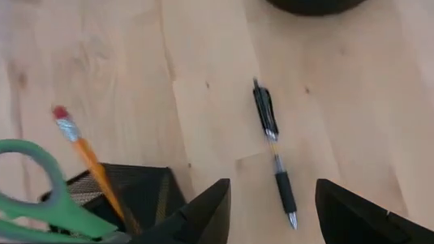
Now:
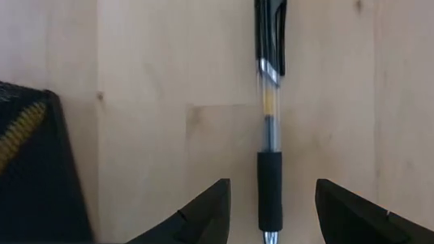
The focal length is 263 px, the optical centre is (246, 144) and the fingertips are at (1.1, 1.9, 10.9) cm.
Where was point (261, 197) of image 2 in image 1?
[281, 196]
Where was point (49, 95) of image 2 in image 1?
[168, 169]
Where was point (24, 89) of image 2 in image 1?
[153, 168]
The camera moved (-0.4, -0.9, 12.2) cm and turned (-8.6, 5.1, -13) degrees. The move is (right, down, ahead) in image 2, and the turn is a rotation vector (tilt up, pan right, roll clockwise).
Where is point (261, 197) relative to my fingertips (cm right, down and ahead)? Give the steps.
In image 1: (281, 196)
Lens distortion: small
With the camera's turn undone = (281, 196) rotated by (8.6, -5.1, 13) degrees = (249, 160)
Shift in y = 160 - 197 = -37 px
Pixels from centre = 160 - 144 = 16 px
Depth = (focal length * move down - pixels from centre * move ahead) / shift = (263 * (-0.9) - 16 * 12.2) / (-37) = (-236.7 - 195.2) / (-37) = -431.9 / (-37) = 11.7 cm
Right of the camera = (x - centre x) * depth / focal length = (261 - 246) * 11.7 / 263 = 0.7 cm
Down from the camera = (y - centre y) * depth / focal length = (197 - 144) * 11.7 / 263 = 2.4 cm
From the fingertips = (right, down, depth) - fingertips = (0.7, 2.4, 11.7) - (1.1, 1.9, 10.9) = (-0.4, 0.5, 0.8) cm
Between the fingers? maybe
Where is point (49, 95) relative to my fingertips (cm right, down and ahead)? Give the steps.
In image 1: (168, 169)
Lens distortion: small
With the camera's turn undone = (168, 169) rotated by (8.6, -5.1, 13) degrees = (142, 108)
Shift in x = 142 - 49 = 93 px
Pixels from centre = 142 - 246 = -104 px
Depth = (focal length * move right - pixels from centre * move ahead) / shift = (263 * (-0.4) - (-104) * 12.2) / 93 = (-105.2 - (-1268.8)) / 93 = 1163.6 / 93 = 12.5 cm
Right of the camera ~ -9.5 cm
Down from the camera ~ -2.4 cm
From the fingertips = (right, down, depth) - fingertips = (-9.5, -2.4, 12.5) - (1.1, 1.9, 10.9) = (-10.6, -4.3, 1.6) cm
Between the fingers? no
